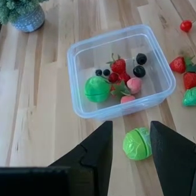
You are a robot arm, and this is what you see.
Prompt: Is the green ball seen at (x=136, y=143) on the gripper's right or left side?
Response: Right

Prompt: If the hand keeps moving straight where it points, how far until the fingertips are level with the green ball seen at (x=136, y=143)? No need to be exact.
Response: 15 cm

